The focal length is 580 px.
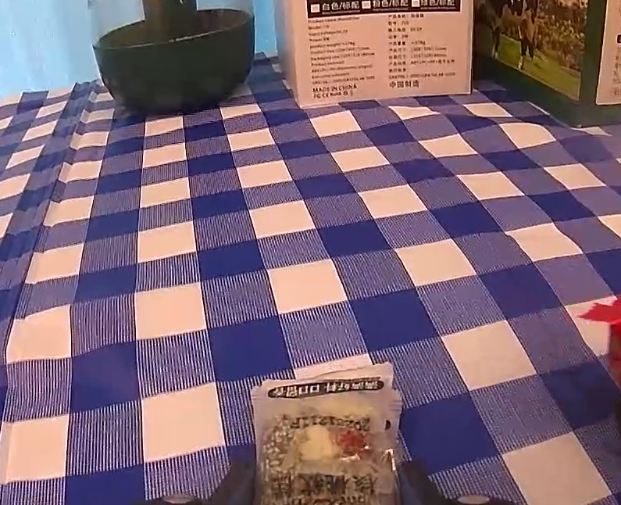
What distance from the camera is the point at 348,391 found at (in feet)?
0.534

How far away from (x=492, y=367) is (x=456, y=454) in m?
0.040

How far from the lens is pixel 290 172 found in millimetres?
325

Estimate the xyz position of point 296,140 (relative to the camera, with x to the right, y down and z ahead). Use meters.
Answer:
(-0.009, -0.070, 0.361)

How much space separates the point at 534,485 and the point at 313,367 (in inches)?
3.40

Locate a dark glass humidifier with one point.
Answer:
(171, 6)

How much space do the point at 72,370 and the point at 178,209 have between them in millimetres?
115

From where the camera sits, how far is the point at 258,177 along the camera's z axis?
32.3 cm

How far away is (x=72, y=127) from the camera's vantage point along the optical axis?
1.382 feet

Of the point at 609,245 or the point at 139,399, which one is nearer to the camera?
the point at 139,399

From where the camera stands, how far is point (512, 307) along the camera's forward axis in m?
0.222

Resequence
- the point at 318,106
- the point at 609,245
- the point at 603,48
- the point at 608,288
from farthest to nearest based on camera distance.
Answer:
the point at 318,106, the point at 603,48, the point at 609,245, the point at 608,288

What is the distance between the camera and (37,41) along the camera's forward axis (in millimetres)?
684

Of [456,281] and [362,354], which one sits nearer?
[362,354]

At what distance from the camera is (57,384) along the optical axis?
202 millimetres

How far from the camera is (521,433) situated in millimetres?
174

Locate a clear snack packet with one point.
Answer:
[327, 503]

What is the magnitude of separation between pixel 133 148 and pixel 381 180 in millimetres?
171

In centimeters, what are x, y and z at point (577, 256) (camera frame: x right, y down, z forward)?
(12.1, -0.1, 24.7)
